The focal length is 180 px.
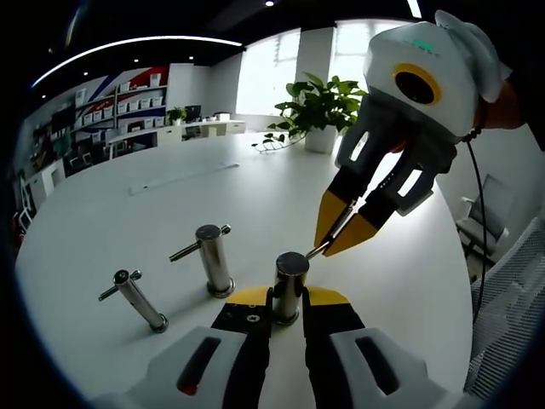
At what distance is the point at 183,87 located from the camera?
145.60 inches

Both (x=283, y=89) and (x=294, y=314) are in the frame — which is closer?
(x=294, y=314)

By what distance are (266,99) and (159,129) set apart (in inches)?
86.13

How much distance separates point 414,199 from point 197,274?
19.6 cm

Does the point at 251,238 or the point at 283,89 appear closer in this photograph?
the point at 251,238

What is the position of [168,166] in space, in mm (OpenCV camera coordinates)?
(-338, -121, 437)

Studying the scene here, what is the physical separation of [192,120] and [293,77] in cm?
209.1

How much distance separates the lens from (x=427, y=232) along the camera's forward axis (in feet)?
0.86

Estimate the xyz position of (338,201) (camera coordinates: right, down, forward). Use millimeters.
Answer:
(40, -5, 128)

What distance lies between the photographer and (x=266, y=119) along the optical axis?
3384mm

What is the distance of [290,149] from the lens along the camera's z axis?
2.394 ft

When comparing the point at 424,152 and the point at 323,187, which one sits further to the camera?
the point at 323,187

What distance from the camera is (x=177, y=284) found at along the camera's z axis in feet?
0.46

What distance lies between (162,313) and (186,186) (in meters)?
0.28

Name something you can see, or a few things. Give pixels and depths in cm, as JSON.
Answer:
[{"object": "upright metal pin", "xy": [290, 274], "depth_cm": 9.8}]

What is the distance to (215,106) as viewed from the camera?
440.0cm

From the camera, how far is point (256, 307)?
0.08 meters

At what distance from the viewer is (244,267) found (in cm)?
17.5
